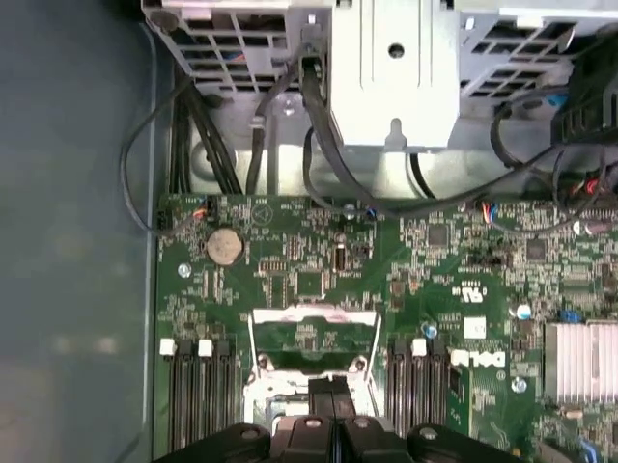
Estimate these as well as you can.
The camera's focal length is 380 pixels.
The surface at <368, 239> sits 22 centimetres from the camera.
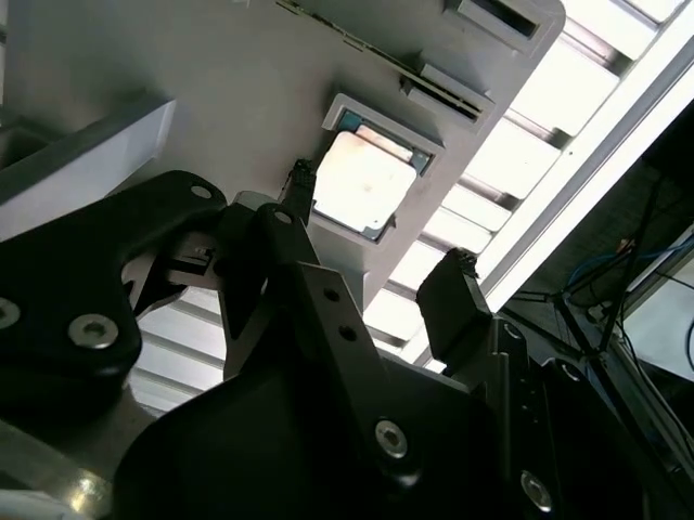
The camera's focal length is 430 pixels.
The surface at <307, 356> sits 8 centimetres from the camera.
